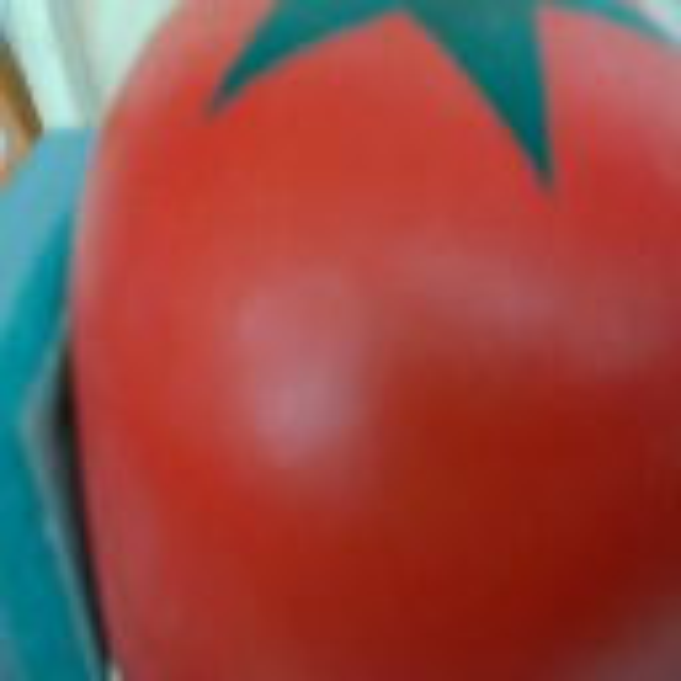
[request] Range to the surface at (422, 422)?
[reply] 42 mm
[request] Tell me how far into the scene the tomato located at (348, 375) sits, measured from the camera.
[reply] 42 mm
[request] Compute the depth of the surface at (369, 316) in camera coordinates.
[reply] 42 mm
[request] What's the camera's distance to the surface at (465, 327)?
[reply] 42 mm
[request] dist the tomato located at (348, 375) to the surface at (369, 316)?
[reply] 3 mm
[request] Camera-to-surface at (417, 438) range?
[reply] 42 mm
[request] Does the surface at (422, 407) fall at a range of less than 25 mm from the camera?
[reply] no
[request] Estimate the camera's range to the surface at (359, 481).
[reply] 42 mm
